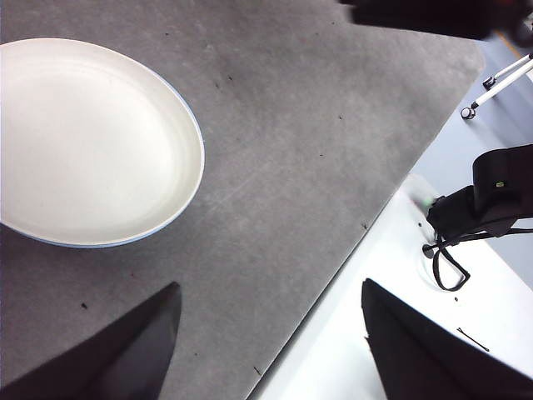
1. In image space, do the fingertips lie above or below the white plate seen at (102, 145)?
below
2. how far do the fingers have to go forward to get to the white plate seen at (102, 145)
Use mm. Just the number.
217
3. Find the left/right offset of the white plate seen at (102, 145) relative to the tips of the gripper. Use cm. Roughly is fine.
left 15
